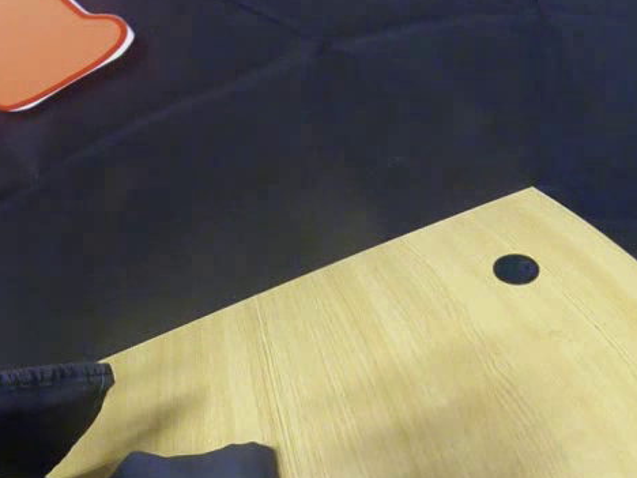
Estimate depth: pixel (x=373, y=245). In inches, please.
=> Estimated at 22in.
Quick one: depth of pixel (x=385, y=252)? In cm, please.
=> Maybe 54cm.
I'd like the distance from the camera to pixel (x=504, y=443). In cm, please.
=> Its depth is about 29cm.
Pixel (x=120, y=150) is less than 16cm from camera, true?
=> no
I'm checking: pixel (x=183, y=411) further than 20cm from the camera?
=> yes
